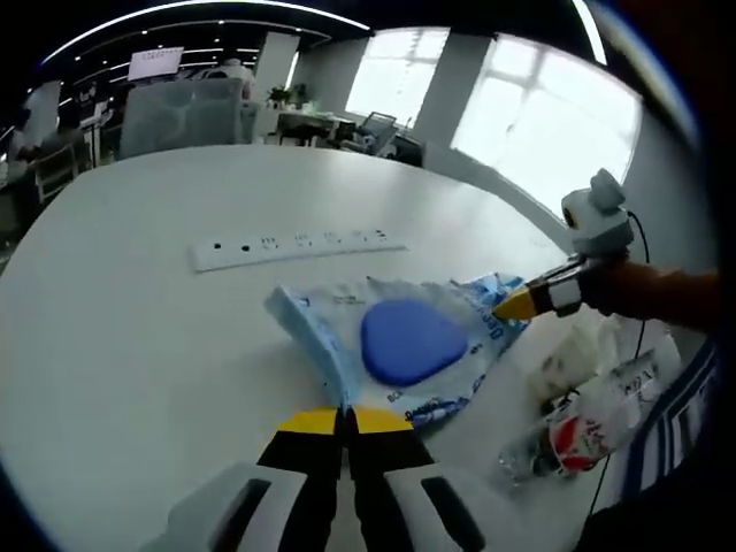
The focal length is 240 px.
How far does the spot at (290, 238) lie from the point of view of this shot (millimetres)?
about 270 mm

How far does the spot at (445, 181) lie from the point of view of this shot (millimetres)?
about 711 mm

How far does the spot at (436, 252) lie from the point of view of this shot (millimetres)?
about 333 mm

